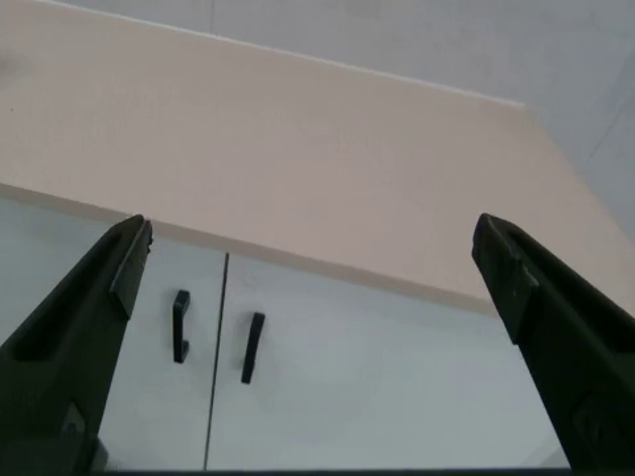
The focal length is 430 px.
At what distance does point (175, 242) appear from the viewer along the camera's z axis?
423 millimetres

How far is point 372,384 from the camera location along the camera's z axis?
553 mm

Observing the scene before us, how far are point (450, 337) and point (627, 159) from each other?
2.486ft

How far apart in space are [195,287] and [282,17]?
58.6cm

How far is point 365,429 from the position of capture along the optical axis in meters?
0.632

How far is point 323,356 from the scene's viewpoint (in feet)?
1.729

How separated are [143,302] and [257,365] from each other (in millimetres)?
169

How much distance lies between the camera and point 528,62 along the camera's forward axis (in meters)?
0.840

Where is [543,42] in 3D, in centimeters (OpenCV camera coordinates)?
(41.0, -35.7, 81.5)

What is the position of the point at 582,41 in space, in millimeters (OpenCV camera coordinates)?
(476, -354, 809)

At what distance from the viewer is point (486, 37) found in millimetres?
816

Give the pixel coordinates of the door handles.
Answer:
(180,328)

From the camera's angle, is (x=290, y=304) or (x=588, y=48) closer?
(x=290, y=304)

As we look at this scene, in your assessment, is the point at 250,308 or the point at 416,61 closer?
the point at 250,308

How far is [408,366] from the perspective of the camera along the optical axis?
517 mm

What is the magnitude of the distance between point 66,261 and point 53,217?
0.067 meters

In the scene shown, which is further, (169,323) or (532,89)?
(532,89)

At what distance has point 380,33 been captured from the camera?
82.0cm
